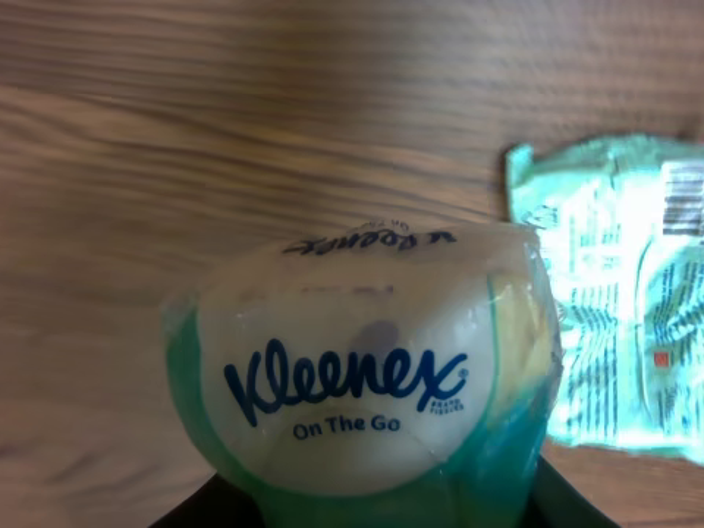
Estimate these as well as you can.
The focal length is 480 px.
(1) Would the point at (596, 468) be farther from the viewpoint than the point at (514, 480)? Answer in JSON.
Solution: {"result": true}
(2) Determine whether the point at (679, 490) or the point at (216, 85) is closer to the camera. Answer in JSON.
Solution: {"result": "point at (216, 85)"}
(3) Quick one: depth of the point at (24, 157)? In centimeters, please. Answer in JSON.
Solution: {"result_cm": 18.5}
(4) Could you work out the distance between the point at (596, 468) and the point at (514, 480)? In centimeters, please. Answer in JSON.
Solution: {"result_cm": 21.1}
